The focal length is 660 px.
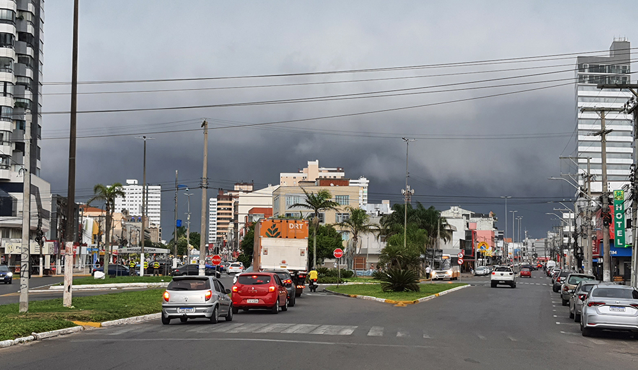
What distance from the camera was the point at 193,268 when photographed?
2534 inches

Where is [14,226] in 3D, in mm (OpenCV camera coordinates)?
(-34763, 4742, 75812)

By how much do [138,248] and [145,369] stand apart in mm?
58554

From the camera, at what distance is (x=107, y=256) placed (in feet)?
179

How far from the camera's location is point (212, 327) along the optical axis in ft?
64.2

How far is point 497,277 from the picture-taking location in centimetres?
5650

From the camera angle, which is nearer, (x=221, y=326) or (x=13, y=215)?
(x=221, y=326)

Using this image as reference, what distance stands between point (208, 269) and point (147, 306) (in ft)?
139

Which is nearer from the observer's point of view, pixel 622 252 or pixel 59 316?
pixel 59 316

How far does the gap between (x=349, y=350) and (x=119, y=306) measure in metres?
13.9

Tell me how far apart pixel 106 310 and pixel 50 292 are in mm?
20726

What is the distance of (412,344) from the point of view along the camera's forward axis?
622 inches

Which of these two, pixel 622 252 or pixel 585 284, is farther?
pixel 622 252

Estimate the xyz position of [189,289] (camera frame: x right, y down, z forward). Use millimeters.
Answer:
(-3977, 3221, 20406)

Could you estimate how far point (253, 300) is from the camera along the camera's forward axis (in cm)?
2494

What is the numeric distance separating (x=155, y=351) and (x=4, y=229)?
232 ft

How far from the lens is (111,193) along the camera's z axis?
190 feet

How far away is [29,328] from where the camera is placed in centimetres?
1666

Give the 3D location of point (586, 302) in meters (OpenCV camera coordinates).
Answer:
(7.80, 3.42, 19.31)

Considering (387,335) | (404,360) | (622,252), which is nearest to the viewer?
(404,360)

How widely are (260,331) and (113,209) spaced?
202 ft

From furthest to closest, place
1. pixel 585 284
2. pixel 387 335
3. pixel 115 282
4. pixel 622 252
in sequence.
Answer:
pixel 622 252
pixel 115 282
pixel 585 284
pixel 387 335

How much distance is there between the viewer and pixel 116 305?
26.0 meters
